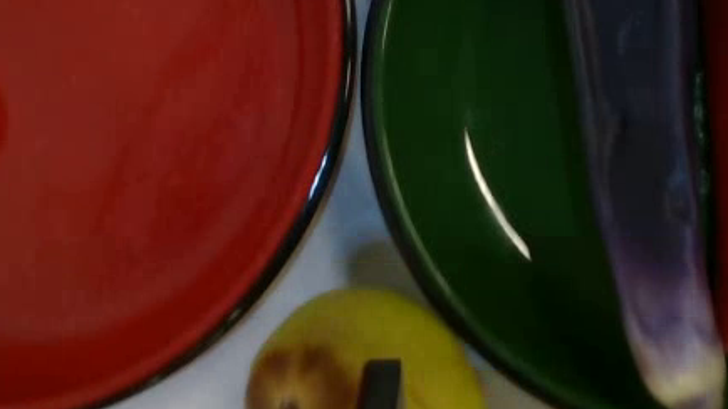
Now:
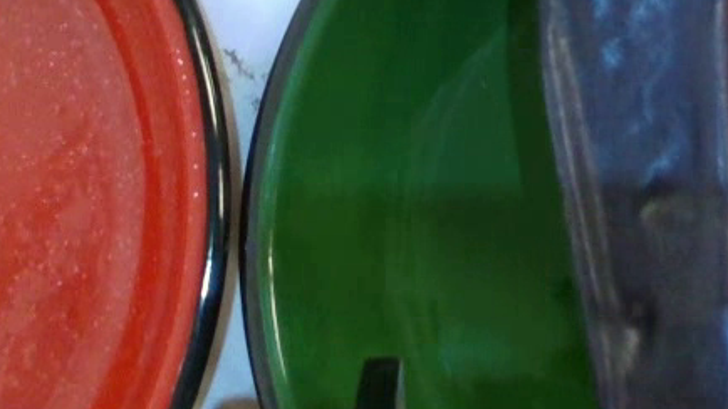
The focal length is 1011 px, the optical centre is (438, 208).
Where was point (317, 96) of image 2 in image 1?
out of view
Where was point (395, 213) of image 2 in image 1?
[463, 66]
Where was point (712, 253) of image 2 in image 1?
[666, 73]
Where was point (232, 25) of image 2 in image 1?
out of view
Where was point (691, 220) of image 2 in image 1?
[654, 52]
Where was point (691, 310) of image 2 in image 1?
[652, 109]
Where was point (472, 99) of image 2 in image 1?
out of view
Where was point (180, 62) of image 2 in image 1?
out of view
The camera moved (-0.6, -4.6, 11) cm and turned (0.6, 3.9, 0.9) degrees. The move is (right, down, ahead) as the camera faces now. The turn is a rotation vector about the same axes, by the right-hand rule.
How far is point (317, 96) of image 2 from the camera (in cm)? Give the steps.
In image 1: out of view, so can't triangulate
Depth by eye ≈ 22.0 cm
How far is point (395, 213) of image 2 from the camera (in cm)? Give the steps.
In image 1: (463, 66)
Lens distortion: small
With the camera's turn undone = (463, 66) rotated by (-0.6, -3.9, -0.9) degrees = (392, 77)
Disparity in y = 77 − 213 = -136 px
Pixels from centre = 77 − 208 = -131 px
Depth = (focal length × move down − pixels from centre × move ahead) ÷ disparity = (1011 × (-4.6) − (-131) × 11) ÷ (-136) = (-4650.6 − (-1441)) ÷ (-136) = -3209.6 ÷ (-136) = 23.6 cm
